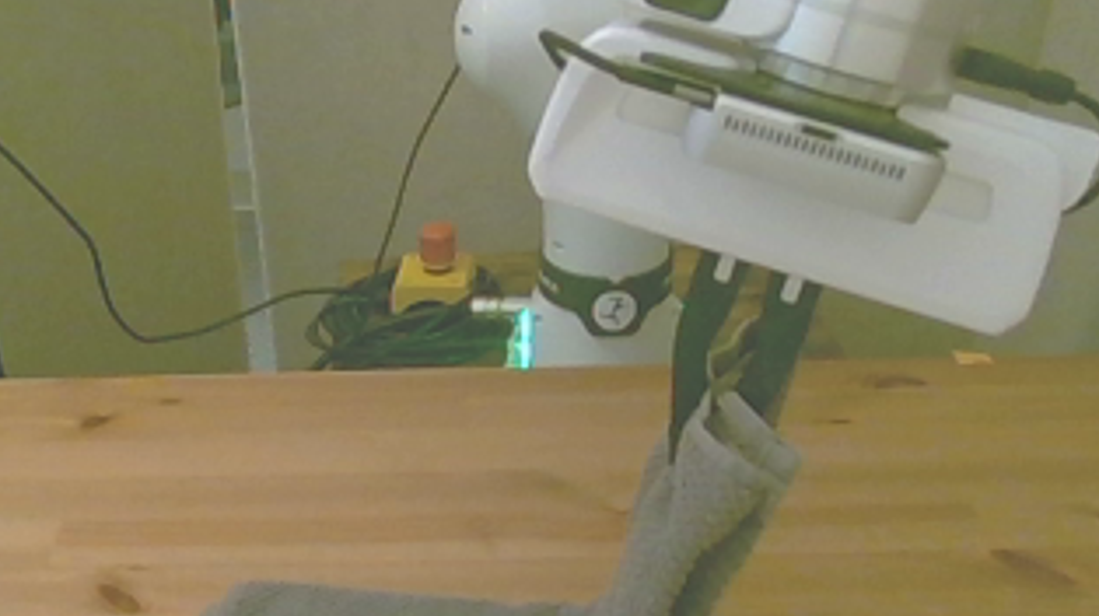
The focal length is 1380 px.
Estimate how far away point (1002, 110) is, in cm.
50.4
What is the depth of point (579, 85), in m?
0.521
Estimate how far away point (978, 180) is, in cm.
50.5
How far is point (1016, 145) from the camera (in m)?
0.495
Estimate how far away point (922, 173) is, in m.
0.509
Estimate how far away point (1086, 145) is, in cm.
50.2
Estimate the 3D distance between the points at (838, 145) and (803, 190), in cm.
2.0
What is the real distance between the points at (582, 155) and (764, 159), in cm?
6.9
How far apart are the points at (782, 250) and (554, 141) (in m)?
0.097
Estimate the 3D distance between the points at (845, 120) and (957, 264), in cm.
7.2
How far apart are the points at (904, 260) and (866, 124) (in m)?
0.056
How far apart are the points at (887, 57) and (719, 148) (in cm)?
7.0
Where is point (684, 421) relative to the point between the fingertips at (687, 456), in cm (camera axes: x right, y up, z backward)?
-0.5, 1.4, 1.8
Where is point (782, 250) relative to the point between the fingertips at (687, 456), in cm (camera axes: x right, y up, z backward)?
2.3, 7.9, 6.3
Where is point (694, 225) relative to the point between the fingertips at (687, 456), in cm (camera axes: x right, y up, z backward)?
-0.9, 8.9, 5.8
